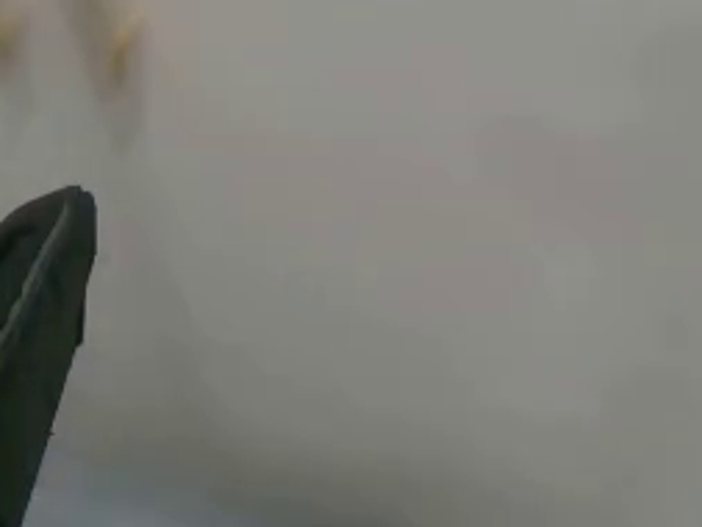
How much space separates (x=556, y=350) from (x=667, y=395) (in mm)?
67

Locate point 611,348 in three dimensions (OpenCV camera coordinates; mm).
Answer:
(146, 48, 508)

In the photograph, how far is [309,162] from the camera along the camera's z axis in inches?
19.70

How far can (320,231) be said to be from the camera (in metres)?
0.534

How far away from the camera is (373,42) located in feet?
1.423

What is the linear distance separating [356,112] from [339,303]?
14.6 cm

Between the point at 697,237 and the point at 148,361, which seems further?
the point at 148,361

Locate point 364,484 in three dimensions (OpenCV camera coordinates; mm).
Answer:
(12, 166, 695)

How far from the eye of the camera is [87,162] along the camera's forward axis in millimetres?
572

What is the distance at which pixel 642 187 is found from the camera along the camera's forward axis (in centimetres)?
43.3

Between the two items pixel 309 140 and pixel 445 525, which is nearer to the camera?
pixel 309 140

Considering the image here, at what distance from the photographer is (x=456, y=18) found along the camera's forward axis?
409 millimetres

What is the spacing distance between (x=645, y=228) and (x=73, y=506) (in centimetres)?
73.2

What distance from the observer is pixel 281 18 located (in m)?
0.443

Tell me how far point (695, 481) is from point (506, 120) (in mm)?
272

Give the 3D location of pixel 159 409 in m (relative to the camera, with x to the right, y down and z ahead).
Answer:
(-0.152, 0.117, 0.744)

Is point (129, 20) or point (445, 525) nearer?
point (129, 20)

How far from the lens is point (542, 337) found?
1.712ft

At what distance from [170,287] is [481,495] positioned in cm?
26.1

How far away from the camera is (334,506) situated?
0.738 meters

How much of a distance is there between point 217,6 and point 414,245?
0.545 feet
